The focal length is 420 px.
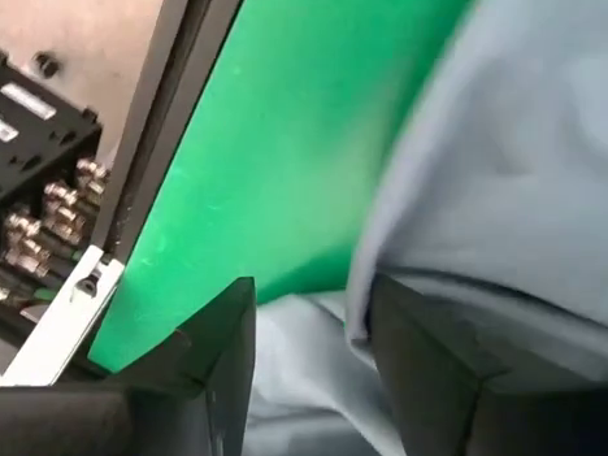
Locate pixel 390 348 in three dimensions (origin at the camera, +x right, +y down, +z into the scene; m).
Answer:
(0.018, 0.025, 0.089)

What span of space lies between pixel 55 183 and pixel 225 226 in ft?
0.741

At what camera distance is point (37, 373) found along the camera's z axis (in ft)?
0.583

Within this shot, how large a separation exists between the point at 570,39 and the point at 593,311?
2.82 inches

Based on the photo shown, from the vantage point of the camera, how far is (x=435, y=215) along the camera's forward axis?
0.372 feet

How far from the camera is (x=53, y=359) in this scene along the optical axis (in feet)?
0.592

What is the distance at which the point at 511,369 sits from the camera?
6.2cm

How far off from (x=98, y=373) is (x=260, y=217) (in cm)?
17.9

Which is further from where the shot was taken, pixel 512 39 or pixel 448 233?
pixel 448 233

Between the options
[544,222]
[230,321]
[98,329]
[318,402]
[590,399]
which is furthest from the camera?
[98,329]

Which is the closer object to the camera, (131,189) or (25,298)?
(131,189)

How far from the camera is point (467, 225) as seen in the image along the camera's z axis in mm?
116

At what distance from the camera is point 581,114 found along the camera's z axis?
9.7 centimetres

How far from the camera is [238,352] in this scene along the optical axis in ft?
0.249

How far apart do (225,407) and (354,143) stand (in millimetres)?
86

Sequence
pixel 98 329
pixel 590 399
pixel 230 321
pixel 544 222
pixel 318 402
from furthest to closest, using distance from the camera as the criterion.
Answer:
pixel 98 329 → pixel 318 402 → pixel 544 222 → pixel 230 321 → pixel 590 399

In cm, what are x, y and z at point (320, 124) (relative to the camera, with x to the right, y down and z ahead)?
(0.5, -3.1, 12.6)

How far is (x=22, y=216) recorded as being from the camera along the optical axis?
0.284 meters

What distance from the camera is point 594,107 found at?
0.315 ft

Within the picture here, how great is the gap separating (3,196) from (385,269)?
0.271m

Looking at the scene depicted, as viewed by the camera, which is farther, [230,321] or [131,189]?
[131,189]

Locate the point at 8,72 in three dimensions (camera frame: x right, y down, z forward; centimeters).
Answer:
(-25.0, -13.2, 33.4)

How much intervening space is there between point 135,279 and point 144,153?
7.0cm
